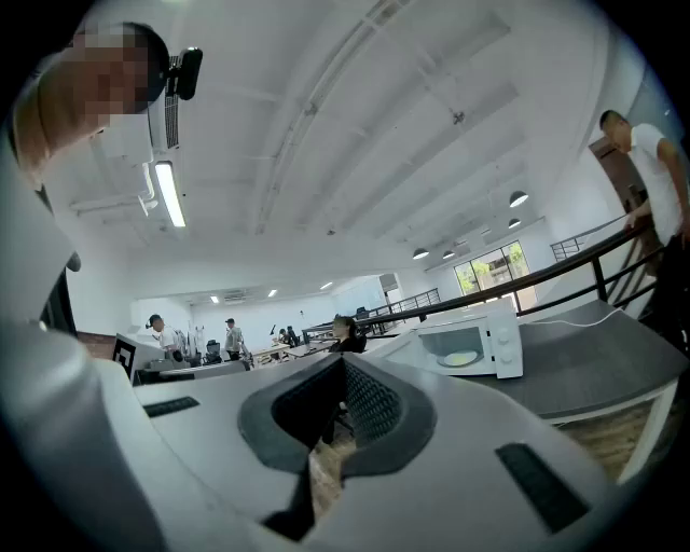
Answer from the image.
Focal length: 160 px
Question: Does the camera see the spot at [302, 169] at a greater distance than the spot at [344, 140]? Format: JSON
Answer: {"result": true}

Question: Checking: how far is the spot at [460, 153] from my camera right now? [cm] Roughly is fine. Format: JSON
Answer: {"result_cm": 297}

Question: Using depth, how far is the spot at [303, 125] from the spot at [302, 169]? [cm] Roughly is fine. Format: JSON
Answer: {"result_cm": 111}

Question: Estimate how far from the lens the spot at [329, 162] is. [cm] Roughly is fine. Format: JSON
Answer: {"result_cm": 288}

